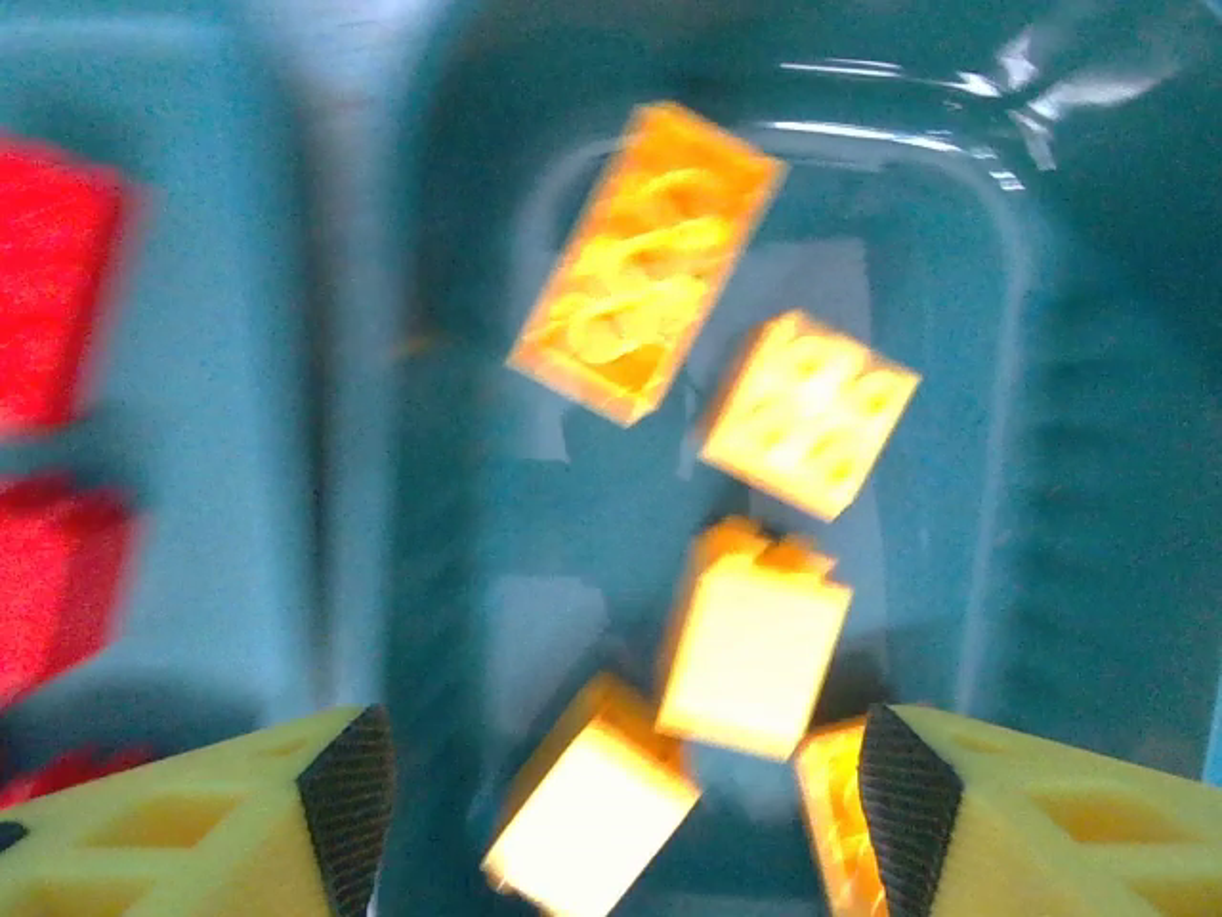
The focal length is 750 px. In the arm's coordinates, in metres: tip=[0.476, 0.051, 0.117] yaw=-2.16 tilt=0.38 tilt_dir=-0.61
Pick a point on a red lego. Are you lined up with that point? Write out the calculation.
Red lego: pixel (62, 209)
Going straight down, the gripper lands at: (620, 562)
Gap right in the image ≈ -0.130 m
Gap up in the image ≈ 0.090 m
Image right, in the arm's axes = (cos(yaw), sin(yaw)) = (cos(-2.16), sin(-2.16)) = (-0.556, -0.831)
Image up, in the arm's axes = (-sin(yaw), cos(yaw)) = (0.831, -0.556)
Move = gap right * image right + gap up * image up = -0.130 * (-0.556, -0.831) + 0.090 * (0.831, -0.556) = (0.147, 0.058) m
Goal = tip + move = (0.476, 0.051) + (0.147, 0.058) = (0.623, 0.109) m
Length of the move = sqrt(0.147^2 + 0.058^2) = 0.158 m
Lined up (within 0.02 m)? 0.158 >= 0.02, so no
